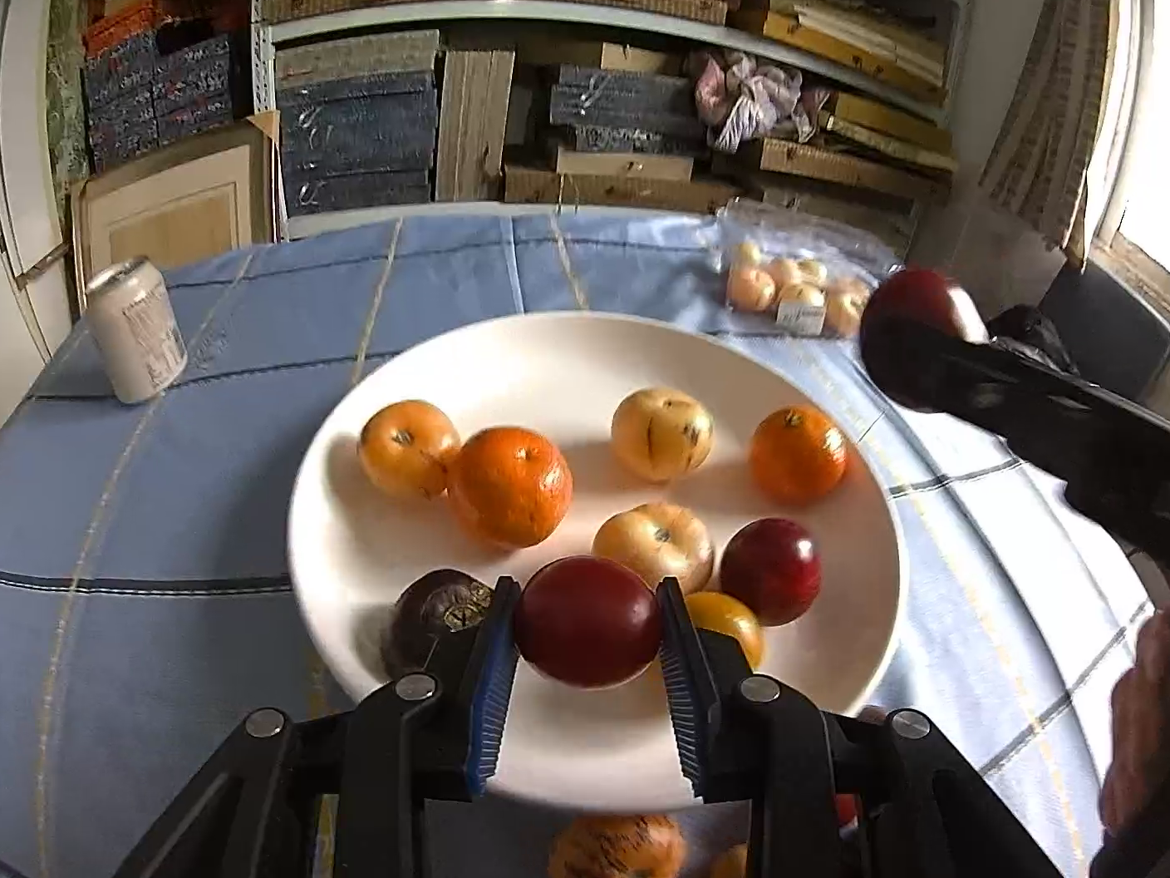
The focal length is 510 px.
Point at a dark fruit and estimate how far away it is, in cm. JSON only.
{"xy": [584, 622], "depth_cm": 10.2}
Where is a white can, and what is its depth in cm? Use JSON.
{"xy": [159, 355], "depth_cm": 24.5}
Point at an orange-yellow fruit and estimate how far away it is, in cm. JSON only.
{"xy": [796, 453], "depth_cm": 21.6}
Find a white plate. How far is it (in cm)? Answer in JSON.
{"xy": [556, 374], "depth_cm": 28.2}
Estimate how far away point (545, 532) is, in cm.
18.9
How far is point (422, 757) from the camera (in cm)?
6.6
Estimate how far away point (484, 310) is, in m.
0.354
